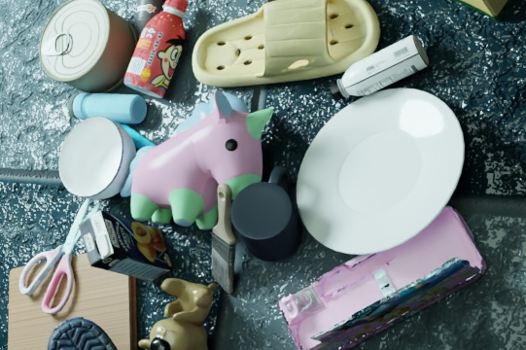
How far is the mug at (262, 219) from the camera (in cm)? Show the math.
Edge pixels: (253, 183), (278, 261)
True size ≈ 9.6 cm
Size in pixels = √((278 - 253)² + (261 - 183)²) = 82 px
Focal length ≈ 890 px
Distance from the camera = focal length × true size / size in pixels = 890 × 9.6 / 82 = 104.2 cm
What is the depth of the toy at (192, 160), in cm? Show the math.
Edge pixels: (153, 222), (270, 108)
True size ≈ 20.5 cm
Size in pixels = √((270 - 153)² + (222 - 108)²) = 163 px
Distance from the camera = focal length × true size / size in pixels = 890 × 20.5 / 163 = 111.9 cm
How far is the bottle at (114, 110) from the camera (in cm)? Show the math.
Edge pixels: (71, 106), (147, 109)
True size ≈ 10.7 cm
Size in pixels = √((147 - 71)² + (109 - 106)²) = 76 px
Distance from the camera = focal length × true size / size in pixels = 890 × 10.7 / 76 = 125.3 cm
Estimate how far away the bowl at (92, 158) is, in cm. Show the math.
Edge pixels: (97, 116), (96, 199)
True size ≈ 11.4 cm
Size in pixels = √((97 - 96)² + (199 - 116)²) = 83 px
Distance from the camera = focal length × true size / size in pixels = 890 × 11.4 / 83 = 122.2 cm
